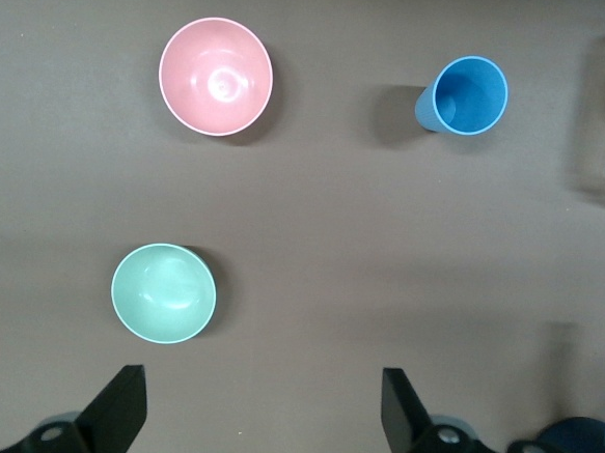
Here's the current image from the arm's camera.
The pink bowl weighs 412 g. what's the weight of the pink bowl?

The pink bowl weighs 412 g.

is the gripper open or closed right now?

It's open, with the two fingers spread apart.

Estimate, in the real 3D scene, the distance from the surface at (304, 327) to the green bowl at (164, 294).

around 205 millimeters

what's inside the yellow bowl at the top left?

That bowl is pink, and it's empty.

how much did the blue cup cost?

I can't tell its price from the photo.

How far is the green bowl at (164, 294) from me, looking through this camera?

around 565 millimeters

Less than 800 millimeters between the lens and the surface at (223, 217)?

yes

